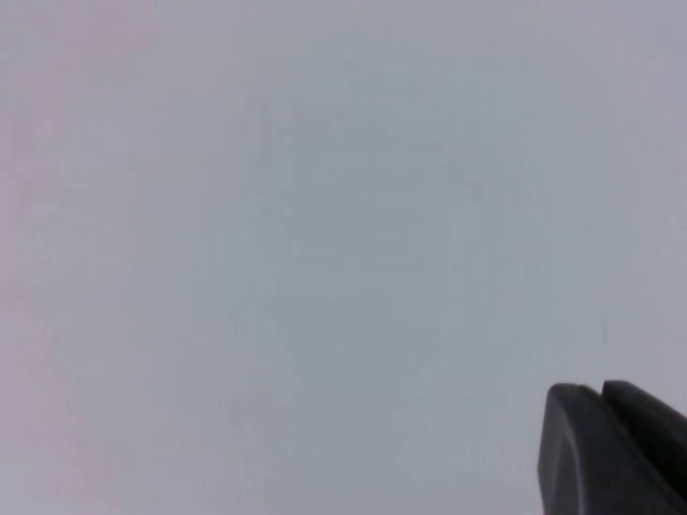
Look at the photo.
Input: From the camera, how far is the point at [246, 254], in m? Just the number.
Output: 0.547
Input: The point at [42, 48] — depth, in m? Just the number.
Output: 0.527
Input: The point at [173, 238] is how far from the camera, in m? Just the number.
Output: 0.545
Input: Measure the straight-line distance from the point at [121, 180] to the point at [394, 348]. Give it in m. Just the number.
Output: 0.269
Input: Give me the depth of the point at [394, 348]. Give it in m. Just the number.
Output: 0.558
